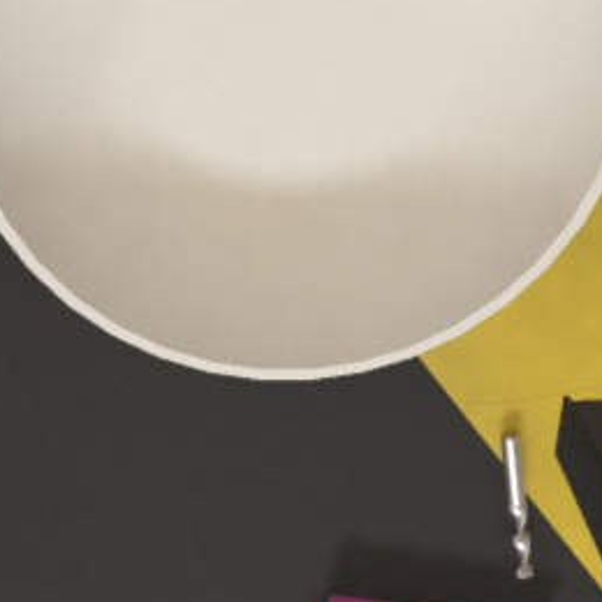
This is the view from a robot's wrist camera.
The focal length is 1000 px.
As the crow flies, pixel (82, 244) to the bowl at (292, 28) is seventy-three millimetres.
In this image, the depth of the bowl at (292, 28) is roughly two hundred thirty-nine millimetres.
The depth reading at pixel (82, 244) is two hundred forty-five millimetres.
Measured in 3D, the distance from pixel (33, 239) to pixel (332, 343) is seventy-nine millimetres.
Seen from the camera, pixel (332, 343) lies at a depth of two hundred fifty-seven millimetres.
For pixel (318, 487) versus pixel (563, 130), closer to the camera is pixel (563, 130).
